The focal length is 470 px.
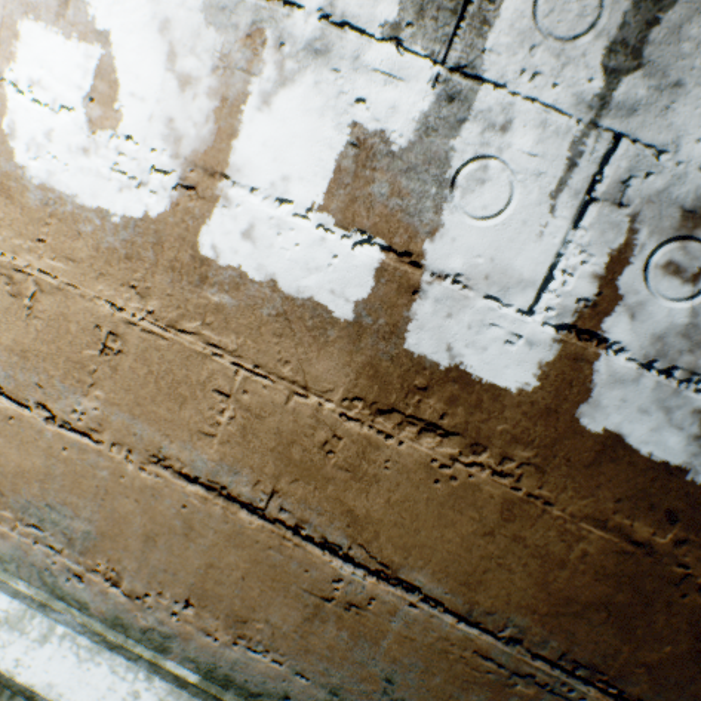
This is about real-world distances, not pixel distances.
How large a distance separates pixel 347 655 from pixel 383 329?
737 mm

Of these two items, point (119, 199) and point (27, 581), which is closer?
point (119, 199)

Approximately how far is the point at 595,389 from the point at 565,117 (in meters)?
0.49

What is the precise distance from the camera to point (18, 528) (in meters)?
1.24

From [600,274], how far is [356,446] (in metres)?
0.58

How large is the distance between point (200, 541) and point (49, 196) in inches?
32.1

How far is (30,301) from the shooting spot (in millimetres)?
1099

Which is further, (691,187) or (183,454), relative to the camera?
(183,454)

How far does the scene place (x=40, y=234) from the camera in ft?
3.47

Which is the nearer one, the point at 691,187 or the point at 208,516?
the point at 691,187

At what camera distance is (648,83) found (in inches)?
28.7

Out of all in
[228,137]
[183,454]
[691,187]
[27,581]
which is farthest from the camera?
[27,581]

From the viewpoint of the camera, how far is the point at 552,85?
0.76 m

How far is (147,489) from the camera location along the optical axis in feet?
3.71

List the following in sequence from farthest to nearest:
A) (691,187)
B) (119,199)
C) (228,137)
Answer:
(119,199)
(228,137)
(691,187)

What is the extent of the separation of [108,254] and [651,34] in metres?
1.10

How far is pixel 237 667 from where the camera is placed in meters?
1.17

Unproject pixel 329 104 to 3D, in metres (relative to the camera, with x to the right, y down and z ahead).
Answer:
(-0.04, -0.46, 0.86)

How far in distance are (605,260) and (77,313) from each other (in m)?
1.08

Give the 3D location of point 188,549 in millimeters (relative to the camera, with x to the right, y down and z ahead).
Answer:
(-359, 443, 1138)

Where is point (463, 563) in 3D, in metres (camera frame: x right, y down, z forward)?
(0.23, 0.43, 0.99)

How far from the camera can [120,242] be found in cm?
102

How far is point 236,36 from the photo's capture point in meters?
0.87
